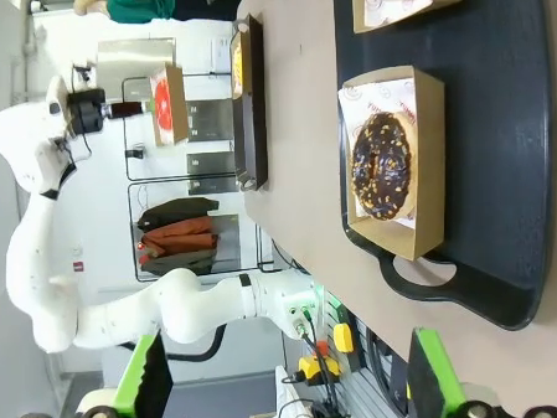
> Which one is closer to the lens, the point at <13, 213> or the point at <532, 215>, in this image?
Between the point at <13, 213> and the point at <532, 215>, the lens is nearest to the point at <532, 215>.
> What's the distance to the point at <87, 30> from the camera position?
From where the picture was taken, the point at <87, 30> is about 4.18 meters away.
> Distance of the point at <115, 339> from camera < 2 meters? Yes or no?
yes
